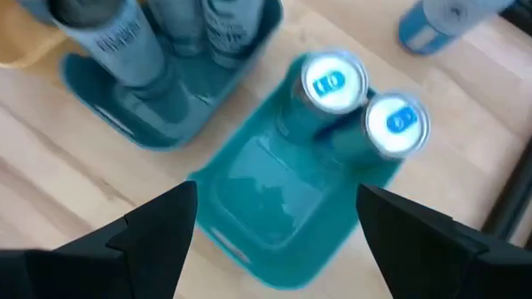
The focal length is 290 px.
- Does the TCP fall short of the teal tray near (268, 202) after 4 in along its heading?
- yes
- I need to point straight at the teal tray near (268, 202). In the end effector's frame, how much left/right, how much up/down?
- 0.4 in right and 5.0 in down
